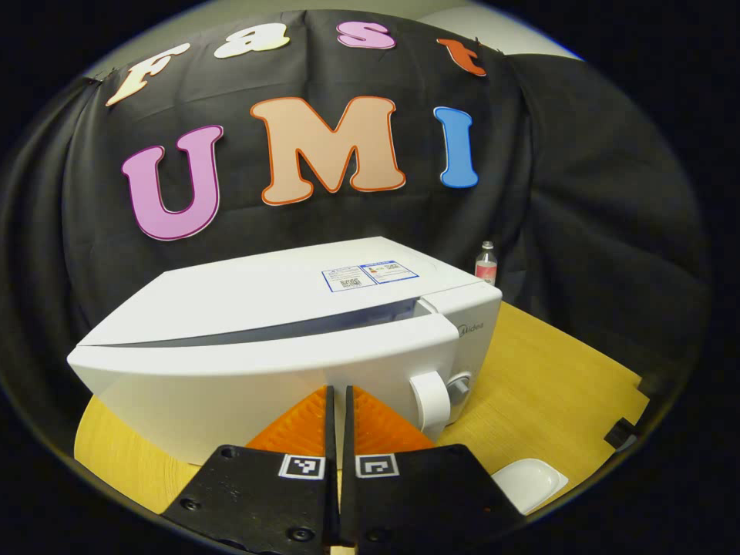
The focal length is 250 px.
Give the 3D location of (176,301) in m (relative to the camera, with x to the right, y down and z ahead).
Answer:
(-0.186, 0.026, 0.183)

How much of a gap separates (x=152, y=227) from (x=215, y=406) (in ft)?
1.99

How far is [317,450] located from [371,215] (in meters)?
0.59

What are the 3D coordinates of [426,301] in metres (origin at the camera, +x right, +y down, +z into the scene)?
(0.042, 0.020, 0.180)

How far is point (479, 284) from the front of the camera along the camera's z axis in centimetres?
20.2

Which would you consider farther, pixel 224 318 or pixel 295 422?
pixel 224 318

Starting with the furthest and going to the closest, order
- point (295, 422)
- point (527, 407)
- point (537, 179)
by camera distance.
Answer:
point (537, 179)
point (527, 407)
point (295, 422)

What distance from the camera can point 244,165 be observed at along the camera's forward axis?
0.46 m

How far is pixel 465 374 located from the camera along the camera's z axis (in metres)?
0.22

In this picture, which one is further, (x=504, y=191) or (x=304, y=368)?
(x=504, y=191)

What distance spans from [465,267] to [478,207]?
220 mm

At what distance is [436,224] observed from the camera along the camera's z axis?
0.68m

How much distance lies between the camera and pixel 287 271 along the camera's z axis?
0.25m

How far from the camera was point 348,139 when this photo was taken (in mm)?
498

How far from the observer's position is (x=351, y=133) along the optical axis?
0.49 meters

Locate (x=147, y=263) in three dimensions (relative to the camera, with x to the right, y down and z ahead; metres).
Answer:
(-0.583, -0.049, 0.454)

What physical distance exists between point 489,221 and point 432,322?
693 millimetres

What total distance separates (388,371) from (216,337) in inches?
4.55

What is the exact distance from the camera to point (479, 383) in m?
0.37

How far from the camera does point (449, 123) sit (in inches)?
21.87

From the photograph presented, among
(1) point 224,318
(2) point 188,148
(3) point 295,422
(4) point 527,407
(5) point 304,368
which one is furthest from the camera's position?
(2) point 188,148

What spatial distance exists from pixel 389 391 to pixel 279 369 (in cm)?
7.4

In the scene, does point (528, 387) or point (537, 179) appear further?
point (537, 179)
